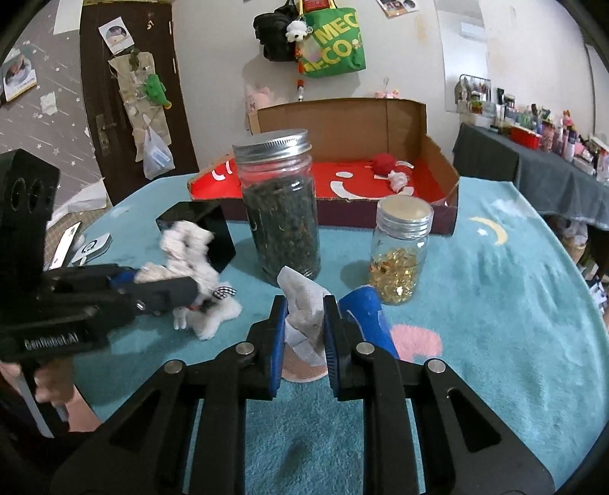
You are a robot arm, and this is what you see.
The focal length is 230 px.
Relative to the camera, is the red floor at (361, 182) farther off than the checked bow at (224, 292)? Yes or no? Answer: Yes
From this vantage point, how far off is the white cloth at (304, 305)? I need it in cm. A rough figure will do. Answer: 11 cm
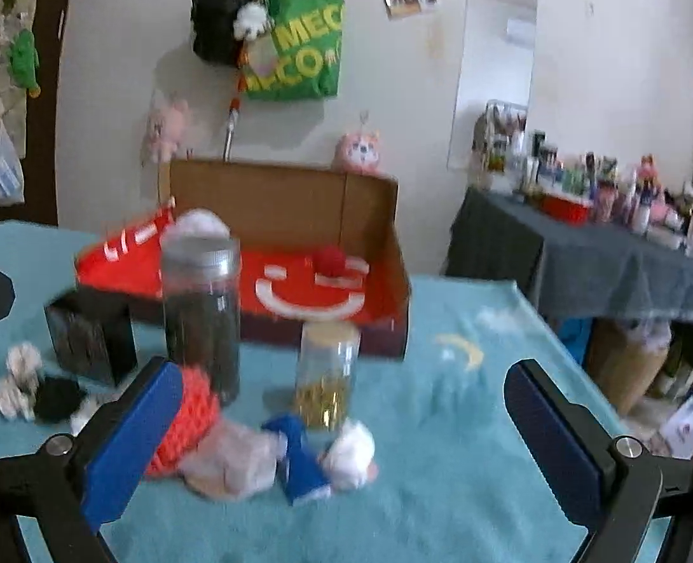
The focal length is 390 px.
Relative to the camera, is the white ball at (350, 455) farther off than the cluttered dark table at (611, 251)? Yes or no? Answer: No
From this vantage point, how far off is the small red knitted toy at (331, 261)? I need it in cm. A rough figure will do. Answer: 53 cm
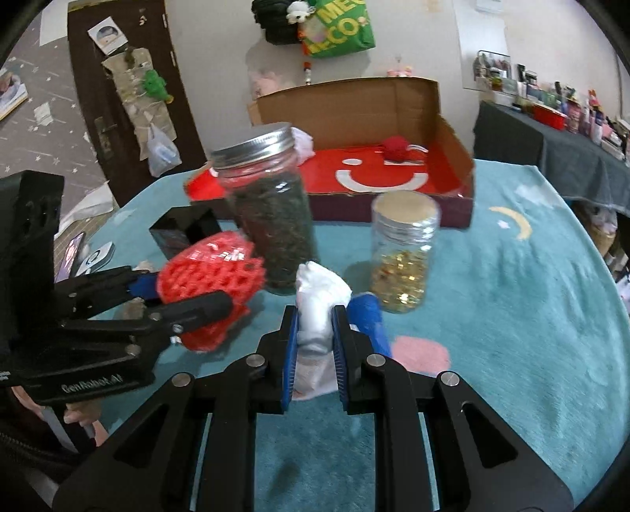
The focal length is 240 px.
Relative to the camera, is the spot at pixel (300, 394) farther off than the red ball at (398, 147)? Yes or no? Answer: No
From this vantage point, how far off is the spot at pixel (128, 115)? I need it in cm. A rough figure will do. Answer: 92 cm
